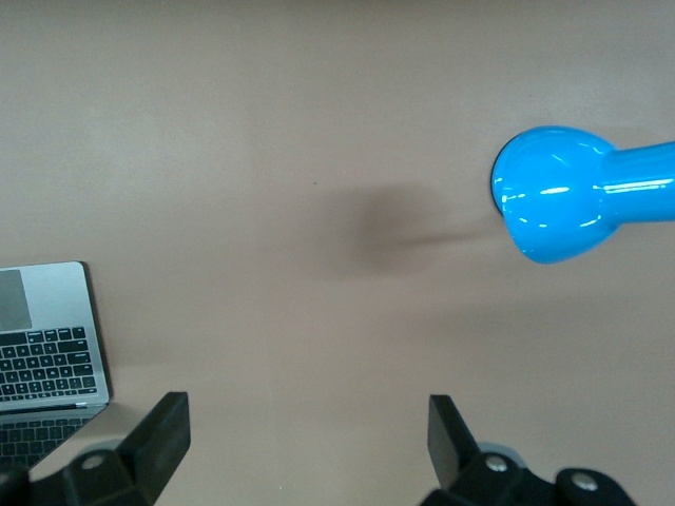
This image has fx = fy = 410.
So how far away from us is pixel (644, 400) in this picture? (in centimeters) 61.7 cm
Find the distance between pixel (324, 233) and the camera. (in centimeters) 56.3 cm
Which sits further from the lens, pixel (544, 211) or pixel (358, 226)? pixel (358, 226)
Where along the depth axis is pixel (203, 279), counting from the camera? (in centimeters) 56.8 cm
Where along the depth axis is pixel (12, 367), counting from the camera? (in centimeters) 57.3 cm
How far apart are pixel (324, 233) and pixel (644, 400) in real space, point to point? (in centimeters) 55.1 cm
